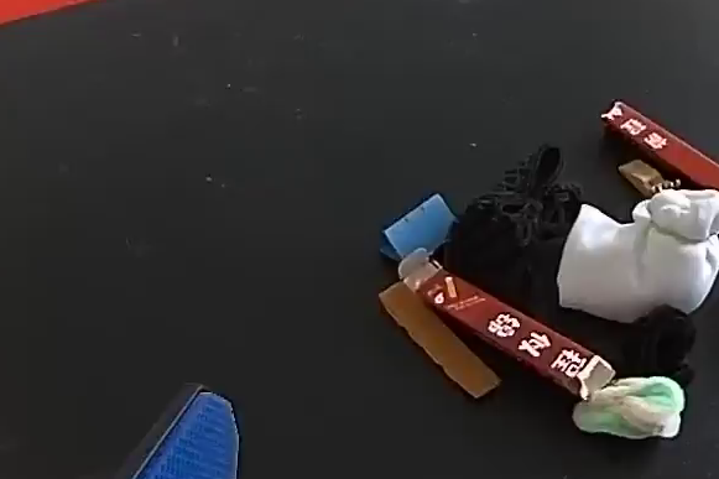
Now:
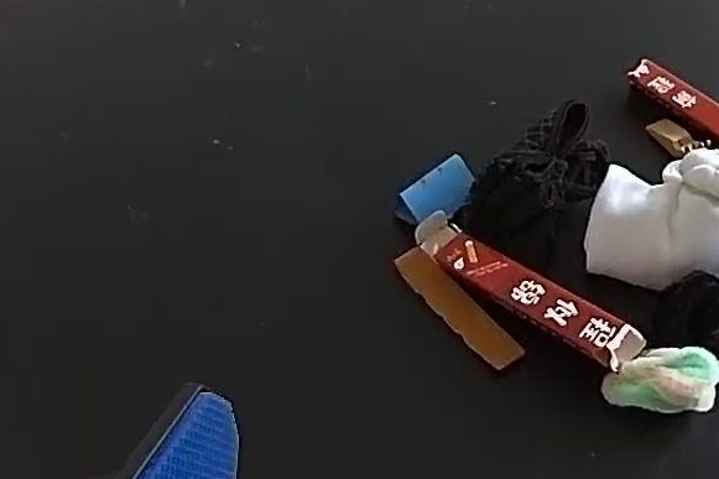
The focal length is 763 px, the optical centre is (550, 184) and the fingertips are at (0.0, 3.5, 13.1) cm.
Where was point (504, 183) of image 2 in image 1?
[482, 223]
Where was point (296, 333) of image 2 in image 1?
[286, 360]
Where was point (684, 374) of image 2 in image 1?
[651, 402]
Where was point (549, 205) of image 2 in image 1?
[524, 243]
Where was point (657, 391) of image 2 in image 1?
[625, 418]
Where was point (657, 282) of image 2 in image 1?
[626, 316]
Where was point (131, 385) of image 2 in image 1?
[125, 402]
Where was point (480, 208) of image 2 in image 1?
[460, 246]
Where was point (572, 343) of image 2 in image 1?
[545, 373]
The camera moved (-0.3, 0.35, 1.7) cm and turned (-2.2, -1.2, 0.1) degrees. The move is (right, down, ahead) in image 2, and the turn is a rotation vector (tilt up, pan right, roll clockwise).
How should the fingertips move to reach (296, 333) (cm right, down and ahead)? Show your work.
Same point in image 1: (286, 360)
Lens distortion: too large to triangulate
Estimated depth ≈ 25.5 cm
Right of the camera ≈ -9.0 cm
Down from the camera ≈ 5.3 cm
From the fingertips = (right, down, depth) − fingertips = (-9.0, 5.3, 25.5) − (0.0, 3.5, 13.1) = (-9.0, 1.8, 12.4) cm
Between the fingers? no
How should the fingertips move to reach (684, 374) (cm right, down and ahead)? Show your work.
Same point in image 1: (651, 402)
Lens distortion: too large to triangulate
Estimated depth ≈ 23.2 cm
Right of the camera ≈ 4.2 cm
Down from the camera ≈ 6.0 cm
From the fingertips = (right, down, depth) − fingertips = (4.2, 6.0, 23.2) − (0.0, 3.5, 13.1) = (4.2, 2.5, 10.1) cm
Between the fingers? no
